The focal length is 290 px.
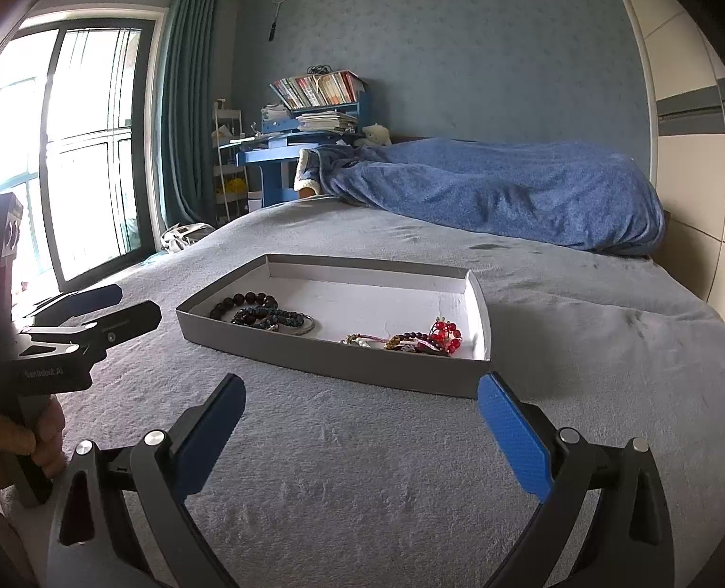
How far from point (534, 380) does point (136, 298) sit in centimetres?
51.2

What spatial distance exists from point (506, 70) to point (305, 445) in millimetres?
1988

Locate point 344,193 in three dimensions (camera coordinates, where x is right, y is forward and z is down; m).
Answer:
(-0.065, 1.034, -0.375)

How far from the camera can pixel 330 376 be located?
225 mm

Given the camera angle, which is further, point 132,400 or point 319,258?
point 319,258

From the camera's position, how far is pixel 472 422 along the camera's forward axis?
0.179m

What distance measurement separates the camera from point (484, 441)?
163mm

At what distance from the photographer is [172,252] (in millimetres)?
1430

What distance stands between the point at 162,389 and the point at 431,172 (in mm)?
1027

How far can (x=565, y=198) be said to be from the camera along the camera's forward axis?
0.729m

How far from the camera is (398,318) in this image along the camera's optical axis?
0.312 m

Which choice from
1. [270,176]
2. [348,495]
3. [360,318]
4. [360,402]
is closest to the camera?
[348,495]

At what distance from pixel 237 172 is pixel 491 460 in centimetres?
242.9

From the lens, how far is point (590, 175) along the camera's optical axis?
2.235 ft

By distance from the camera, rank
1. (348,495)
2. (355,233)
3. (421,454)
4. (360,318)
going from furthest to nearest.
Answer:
(355,233) → (360,318) → (421,454) → (348,495)

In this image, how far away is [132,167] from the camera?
4.663 ft

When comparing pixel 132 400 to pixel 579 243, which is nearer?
pixel 132 400

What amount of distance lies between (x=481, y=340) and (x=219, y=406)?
211 mm

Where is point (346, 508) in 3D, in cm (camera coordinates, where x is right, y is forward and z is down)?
(-0.8, 12.3, 11.3)

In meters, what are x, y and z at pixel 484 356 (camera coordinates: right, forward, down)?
(0.091, 0.200, 0.047)

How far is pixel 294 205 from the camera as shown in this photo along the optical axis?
2.828 ft

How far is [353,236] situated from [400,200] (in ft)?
1.370

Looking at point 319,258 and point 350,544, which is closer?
point 350,544
